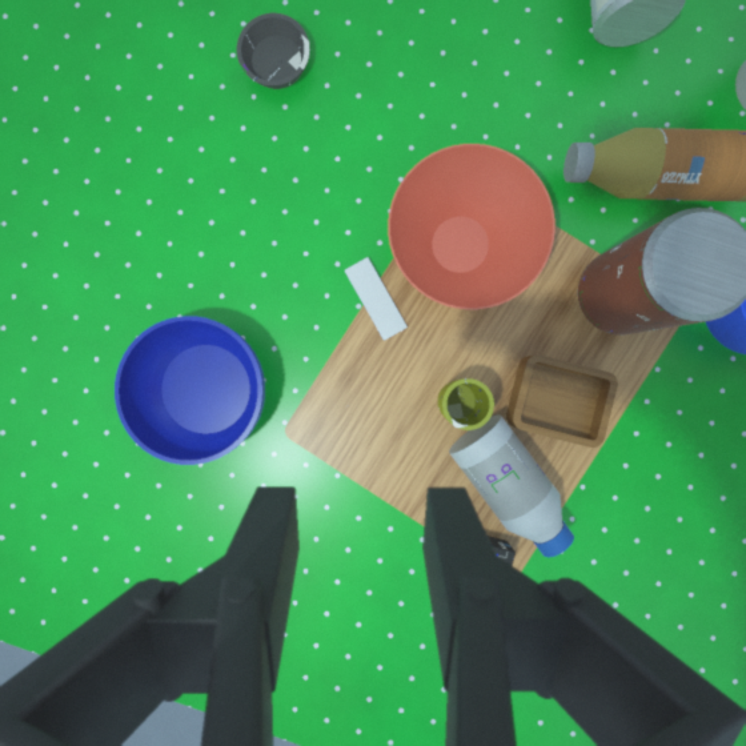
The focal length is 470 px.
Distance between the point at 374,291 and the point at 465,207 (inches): 4.2
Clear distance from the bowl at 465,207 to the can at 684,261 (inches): 1.7
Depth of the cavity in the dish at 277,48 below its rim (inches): 0.5
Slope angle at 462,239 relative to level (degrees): 0
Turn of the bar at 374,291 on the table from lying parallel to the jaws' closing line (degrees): 60
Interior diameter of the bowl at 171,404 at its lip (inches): 4.4
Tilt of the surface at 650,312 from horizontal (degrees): 90
